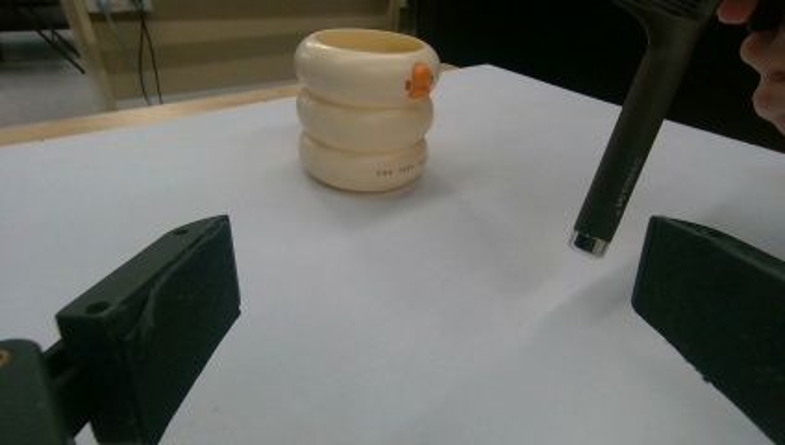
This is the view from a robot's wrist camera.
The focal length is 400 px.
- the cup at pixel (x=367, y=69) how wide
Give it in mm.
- approximately 96 millimeters
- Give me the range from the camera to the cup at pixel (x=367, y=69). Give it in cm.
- approximately 25 centimeters
